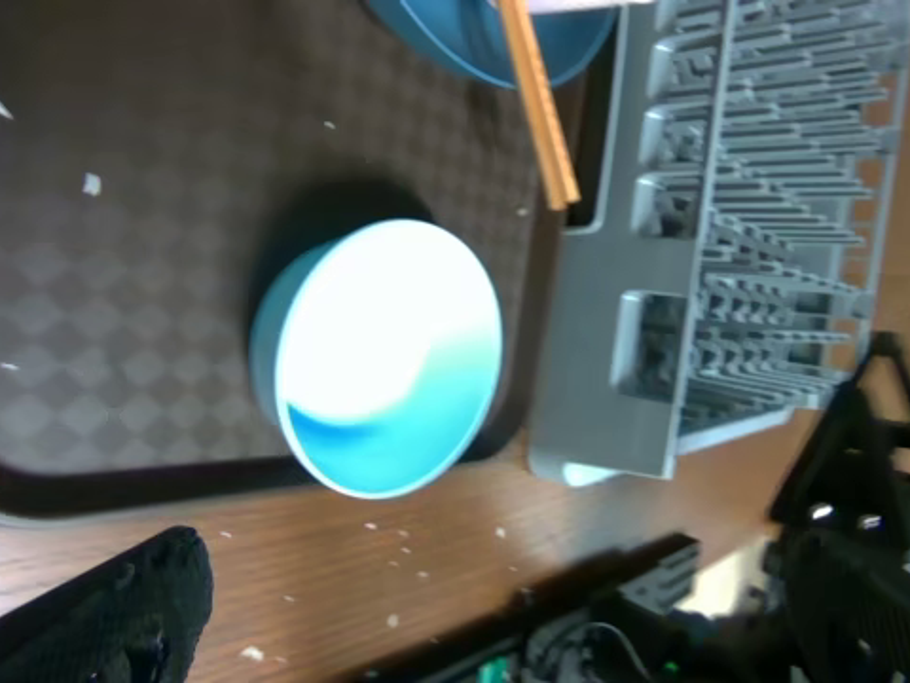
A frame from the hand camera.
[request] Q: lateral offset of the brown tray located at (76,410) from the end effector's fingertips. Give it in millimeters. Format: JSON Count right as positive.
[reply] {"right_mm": -148}
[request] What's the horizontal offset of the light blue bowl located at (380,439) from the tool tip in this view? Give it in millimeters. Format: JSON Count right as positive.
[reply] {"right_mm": -56}
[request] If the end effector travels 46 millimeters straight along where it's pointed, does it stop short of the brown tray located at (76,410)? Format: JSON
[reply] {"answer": true}
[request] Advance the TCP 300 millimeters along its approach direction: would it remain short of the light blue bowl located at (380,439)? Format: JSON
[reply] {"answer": false}
